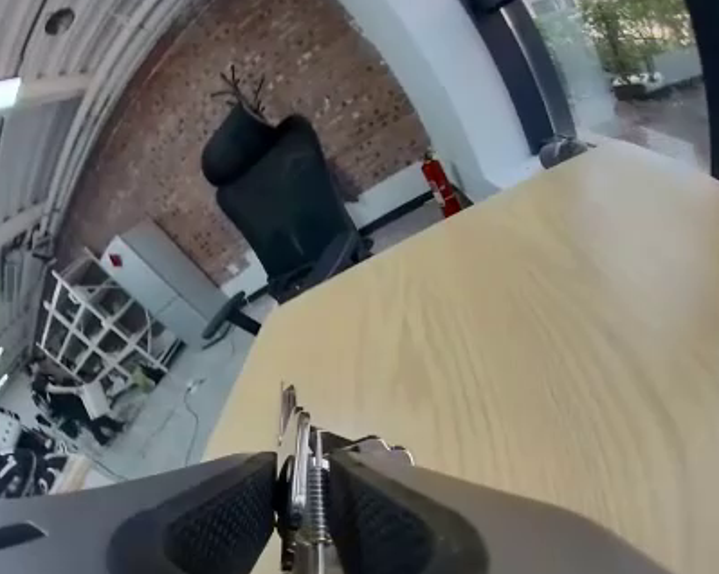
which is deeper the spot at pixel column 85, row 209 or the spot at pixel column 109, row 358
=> The spot at pixel column 109, row 358
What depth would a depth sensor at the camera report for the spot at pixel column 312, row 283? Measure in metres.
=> 0.56 m
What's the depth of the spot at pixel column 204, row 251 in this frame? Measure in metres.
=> 2.72 m
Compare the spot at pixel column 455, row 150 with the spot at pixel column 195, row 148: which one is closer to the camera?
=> The spot at pixel column 455, row 150
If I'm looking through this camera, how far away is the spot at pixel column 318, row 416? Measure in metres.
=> 0.24 m
